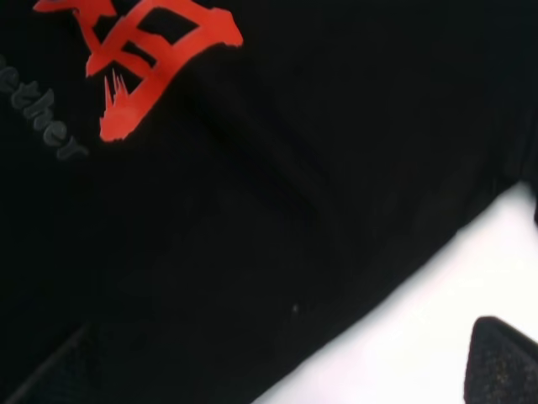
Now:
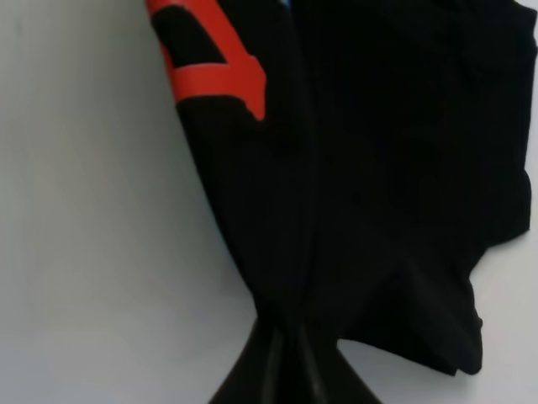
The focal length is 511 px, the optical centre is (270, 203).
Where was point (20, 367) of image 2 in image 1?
out of view
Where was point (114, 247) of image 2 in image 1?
out of view
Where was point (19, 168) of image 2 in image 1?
out of view
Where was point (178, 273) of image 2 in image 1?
out of view
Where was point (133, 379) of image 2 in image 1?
out of view
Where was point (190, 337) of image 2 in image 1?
out of view
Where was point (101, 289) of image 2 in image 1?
out of view
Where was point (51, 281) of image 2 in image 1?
out of view
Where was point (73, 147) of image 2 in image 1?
out of view
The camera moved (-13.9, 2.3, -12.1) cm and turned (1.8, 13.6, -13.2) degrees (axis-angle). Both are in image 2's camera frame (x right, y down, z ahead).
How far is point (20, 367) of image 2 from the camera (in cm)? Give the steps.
Match in image 1: out of view, so can't triangulate
Depth by eye ≈ 28.3 cm
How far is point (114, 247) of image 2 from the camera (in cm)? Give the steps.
Match in image 1: out of view, so can't triangulate
Depth by eye ≈ 28.2 cm
